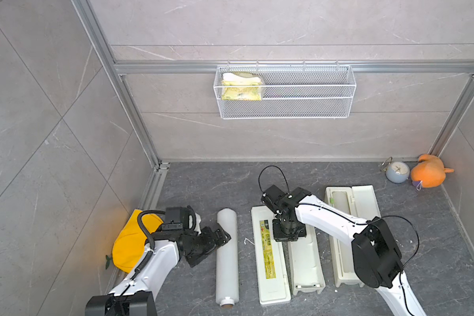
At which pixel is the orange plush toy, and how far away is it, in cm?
(430, 170), 109.3 cm
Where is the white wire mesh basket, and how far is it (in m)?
(257, 91), 0.884 m
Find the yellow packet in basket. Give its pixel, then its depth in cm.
(235, 86), 88.5 cm
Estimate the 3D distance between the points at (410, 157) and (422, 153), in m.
0.049
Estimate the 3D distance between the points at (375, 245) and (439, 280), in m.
0.424
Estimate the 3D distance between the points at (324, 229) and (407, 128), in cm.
70.7
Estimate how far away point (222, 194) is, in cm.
111.8
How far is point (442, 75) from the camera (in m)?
0.974
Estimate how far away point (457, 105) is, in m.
1.047
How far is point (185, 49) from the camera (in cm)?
90.5
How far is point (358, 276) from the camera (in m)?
0.633
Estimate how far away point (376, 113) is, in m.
1.087
